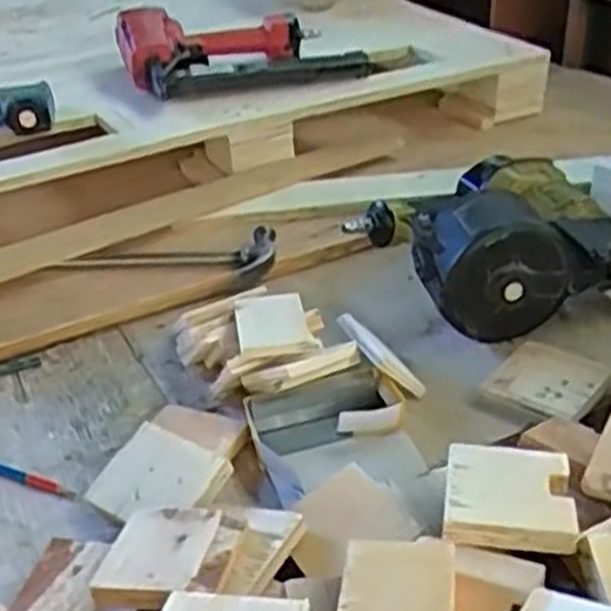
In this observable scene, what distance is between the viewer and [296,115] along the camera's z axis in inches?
45.94

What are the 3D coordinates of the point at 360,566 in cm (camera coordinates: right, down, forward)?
(3.4, 16.1, 53.5)

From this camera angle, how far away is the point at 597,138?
1.294 m

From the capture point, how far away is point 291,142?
119.5 cm

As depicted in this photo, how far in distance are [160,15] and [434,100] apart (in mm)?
421

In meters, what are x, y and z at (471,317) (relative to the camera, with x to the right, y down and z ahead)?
(0.156, 0.012, 0.836)

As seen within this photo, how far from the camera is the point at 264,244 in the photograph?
96.5cm

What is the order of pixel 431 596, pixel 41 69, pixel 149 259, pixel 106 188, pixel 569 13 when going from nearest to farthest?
pixel 431 596, pixel 149 259, pixel 106 188, pixel 41 69, pixel 569 13

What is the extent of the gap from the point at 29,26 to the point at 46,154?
0.568 m

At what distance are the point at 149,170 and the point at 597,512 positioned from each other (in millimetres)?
689

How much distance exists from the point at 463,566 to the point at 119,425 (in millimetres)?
350

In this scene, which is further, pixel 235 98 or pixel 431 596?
pixel 235 98

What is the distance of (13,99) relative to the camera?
3.495ft

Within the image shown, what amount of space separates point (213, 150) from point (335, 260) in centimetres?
23.6

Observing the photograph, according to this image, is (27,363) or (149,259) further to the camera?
(149,259)

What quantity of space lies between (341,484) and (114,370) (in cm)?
29.4

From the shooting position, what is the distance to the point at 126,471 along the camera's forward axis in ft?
2.219

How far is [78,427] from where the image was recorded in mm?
769

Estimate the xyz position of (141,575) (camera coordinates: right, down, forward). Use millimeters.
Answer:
(-107, 175, 562)

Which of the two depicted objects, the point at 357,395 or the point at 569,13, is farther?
the point at 569,13

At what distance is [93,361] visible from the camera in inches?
34.23

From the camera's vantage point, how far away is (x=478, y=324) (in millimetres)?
842

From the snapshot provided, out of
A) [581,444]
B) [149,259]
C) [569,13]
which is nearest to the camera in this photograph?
[581,444]
